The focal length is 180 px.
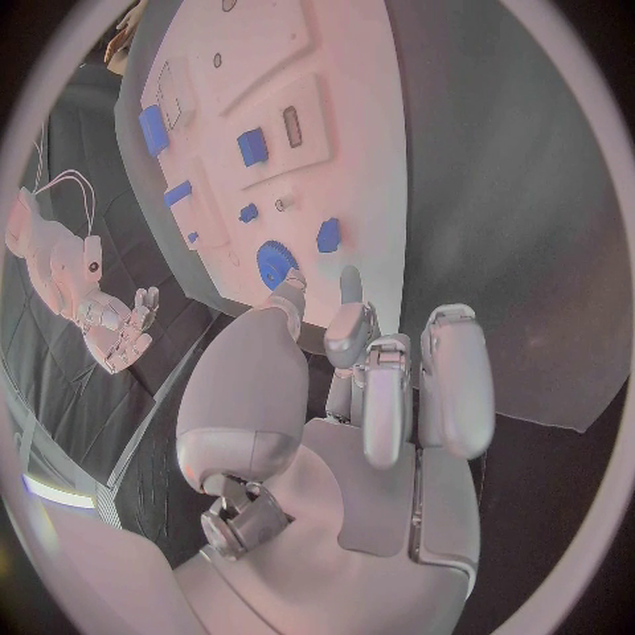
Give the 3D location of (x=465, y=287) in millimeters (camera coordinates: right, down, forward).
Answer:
(123, -21, 123)

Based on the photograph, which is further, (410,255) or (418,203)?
(410,255)

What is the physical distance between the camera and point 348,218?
0.454ft

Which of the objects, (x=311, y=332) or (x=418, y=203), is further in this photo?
(x=311, y=332)

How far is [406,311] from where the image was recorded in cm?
17.0

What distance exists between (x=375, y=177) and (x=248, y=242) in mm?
178

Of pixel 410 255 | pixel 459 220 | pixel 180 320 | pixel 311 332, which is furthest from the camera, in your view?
pixel 180 320

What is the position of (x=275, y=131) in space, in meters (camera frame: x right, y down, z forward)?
(-0.035, -0.117, 0.109)

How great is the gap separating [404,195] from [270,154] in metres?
0.11

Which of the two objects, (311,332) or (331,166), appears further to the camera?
(311,332)

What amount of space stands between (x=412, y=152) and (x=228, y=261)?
0.29m

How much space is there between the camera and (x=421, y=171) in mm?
95

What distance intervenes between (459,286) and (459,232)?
0.131 ft

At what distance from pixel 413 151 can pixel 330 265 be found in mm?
112

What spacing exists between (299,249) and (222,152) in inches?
4.89

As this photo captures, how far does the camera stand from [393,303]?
16.6cm

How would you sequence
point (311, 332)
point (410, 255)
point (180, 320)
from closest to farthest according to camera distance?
1. point (410, 255)
2. point (311, 332)
3. point (180, 320)

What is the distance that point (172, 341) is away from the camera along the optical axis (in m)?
1.02

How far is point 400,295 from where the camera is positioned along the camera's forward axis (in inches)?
6.17

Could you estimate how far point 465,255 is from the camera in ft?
0.36

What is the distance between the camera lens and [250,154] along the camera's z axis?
11.3cm

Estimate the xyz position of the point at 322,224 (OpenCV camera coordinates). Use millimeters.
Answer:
(1, -63, 142)

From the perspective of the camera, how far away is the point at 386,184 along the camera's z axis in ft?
0.35
